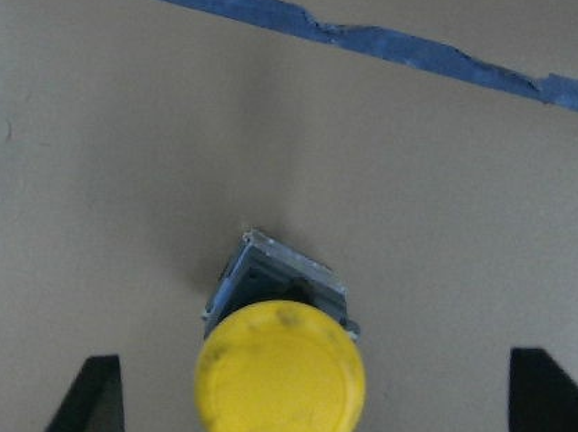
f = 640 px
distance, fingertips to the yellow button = 2 centimeters.
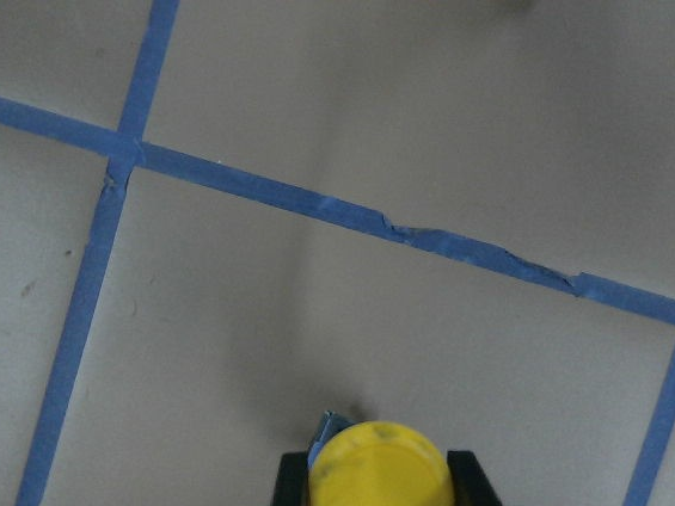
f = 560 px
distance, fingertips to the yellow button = 1 centimeter.
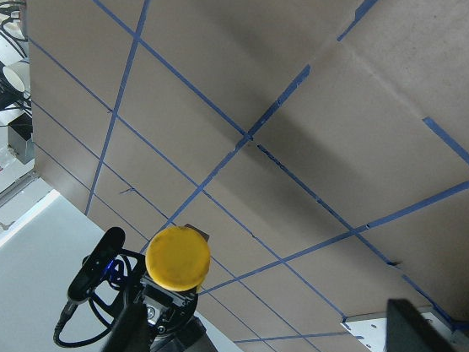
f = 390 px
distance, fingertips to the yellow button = 18 centimeters.
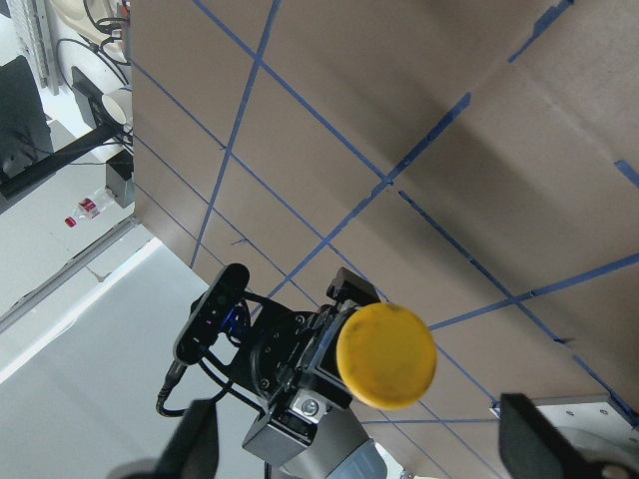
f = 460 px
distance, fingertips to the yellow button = 3 centimeters.
